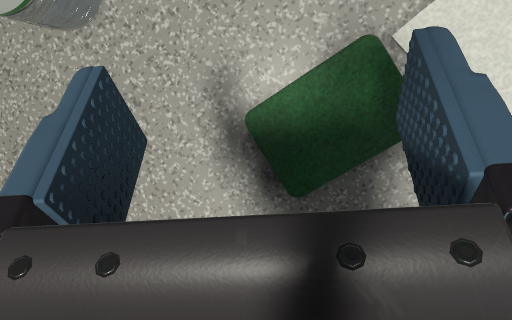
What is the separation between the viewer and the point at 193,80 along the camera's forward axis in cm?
27.3

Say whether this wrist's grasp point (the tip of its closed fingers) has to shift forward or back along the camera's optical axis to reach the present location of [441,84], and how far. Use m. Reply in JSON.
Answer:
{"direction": "back", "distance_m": 0.037}

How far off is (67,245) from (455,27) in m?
0.25

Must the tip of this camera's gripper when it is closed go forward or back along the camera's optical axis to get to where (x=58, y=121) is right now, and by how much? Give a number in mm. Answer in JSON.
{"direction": "back", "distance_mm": 23}

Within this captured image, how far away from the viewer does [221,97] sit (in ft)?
0.89

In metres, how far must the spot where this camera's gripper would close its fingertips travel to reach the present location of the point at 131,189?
0.06

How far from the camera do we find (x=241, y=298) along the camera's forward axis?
6.1cm

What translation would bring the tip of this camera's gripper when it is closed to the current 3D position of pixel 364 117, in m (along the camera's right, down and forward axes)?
(0.064, -0.002, 0.094)

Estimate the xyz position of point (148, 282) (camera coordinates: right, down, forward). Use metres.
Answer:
(-0.019, 0.021, 0.065)

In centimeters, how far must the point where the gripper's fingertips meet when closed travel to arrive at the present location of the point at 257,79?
13.9

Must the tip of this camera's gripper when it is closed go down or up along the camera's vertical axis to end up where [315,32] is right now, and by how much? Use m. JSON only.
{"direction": "up", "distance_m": 0.063}

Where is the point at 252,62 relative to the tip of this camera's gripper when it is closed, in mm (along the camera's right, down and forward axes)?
(-3, -45, 134)

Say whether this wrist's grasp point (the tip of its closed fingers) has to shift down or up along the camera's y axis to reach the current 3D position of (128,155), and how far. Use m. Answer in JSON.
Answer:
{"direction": "down", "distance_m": 0.021}

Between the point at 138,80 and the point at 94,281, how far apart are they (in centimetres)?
23.7

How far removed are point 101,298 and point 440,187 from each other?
7.9 centimetres

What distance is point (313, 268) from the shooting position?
6.2 centimetres

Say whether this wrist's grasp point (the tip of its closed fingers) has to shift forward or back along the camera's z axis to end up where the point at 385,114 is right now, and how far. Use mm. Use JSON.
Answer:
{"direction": "forward", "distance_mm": 92}

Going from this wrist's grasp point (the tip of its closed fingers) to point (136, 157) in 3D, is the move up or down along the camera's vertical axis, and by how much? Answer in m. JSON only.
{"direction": "down", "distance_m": 0.022}

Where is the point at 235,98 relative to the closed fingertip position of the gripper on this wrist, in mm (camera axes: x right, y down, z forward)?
(-16, -21, 140)

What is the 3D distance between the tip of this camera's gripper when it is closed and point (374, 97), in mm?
116
